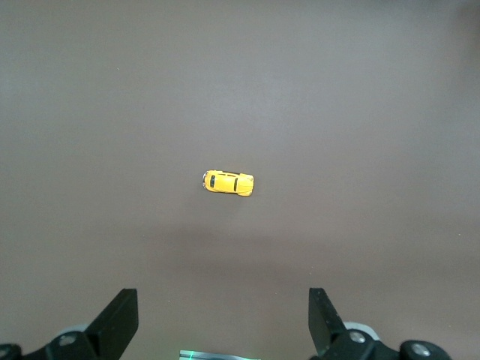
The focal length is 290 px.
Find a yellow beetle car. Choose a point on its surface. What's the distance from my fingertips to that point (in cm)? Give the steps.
Where the fingertips would meet: at (224, 293), depth ≈ 16.4 cm
Yellow beetle car: at (217, 180), depth ≈ 61.2 cm
Forward = object depth - fingertip depth = 61.2 - 16.4 = 44.8 cm
Right of the fingertips ≈ -4.1 cm
Down from the fingertips ≈ -6.8 cm
Distance = √(forward² + right² + down²) = √(44.8² + (-4.1)² + (-6.8)²) = 45.5 cm
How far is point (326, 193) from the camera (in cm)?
64.6
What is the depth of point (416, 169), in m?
0.637
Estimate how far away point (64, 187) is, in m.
0.654
